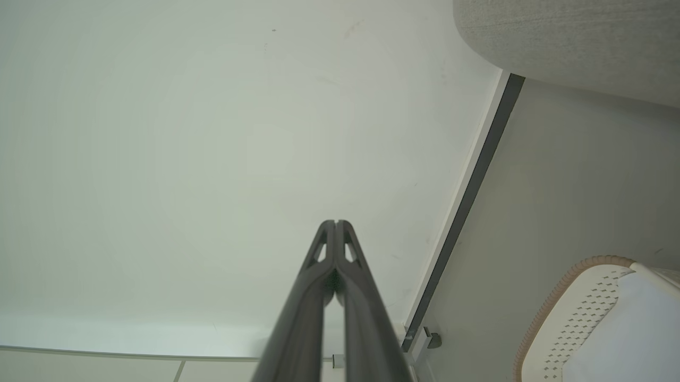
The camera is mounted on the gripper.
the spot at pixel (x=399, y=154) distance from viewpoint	28 in
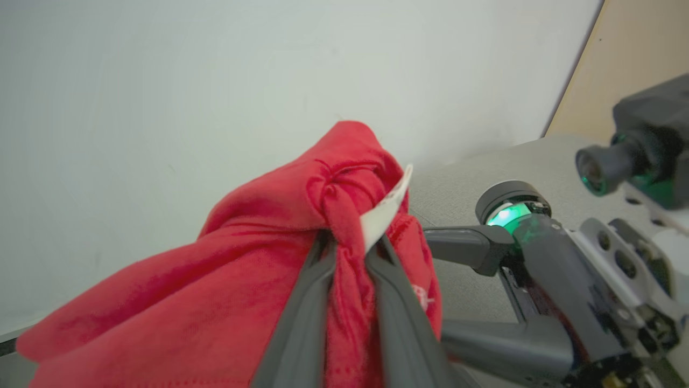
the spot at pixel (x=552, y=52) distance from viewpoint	45 in
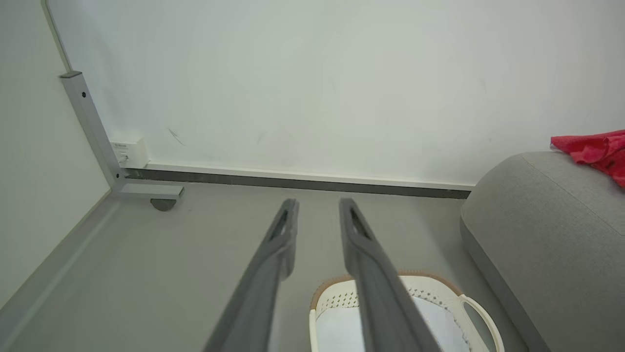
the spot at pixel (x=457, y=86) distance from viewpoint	27 in
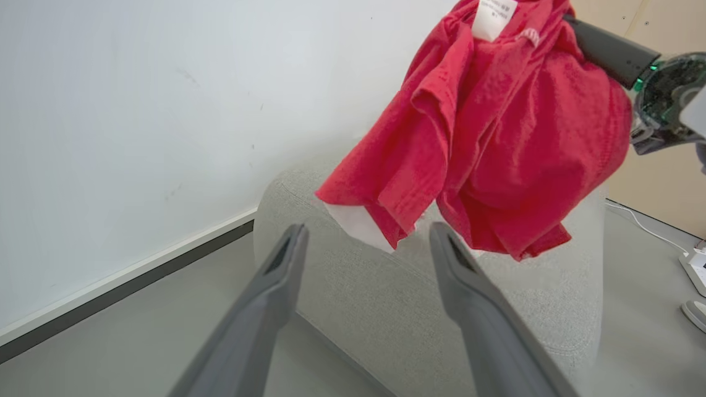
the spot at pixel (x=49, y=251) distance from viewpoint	19 in
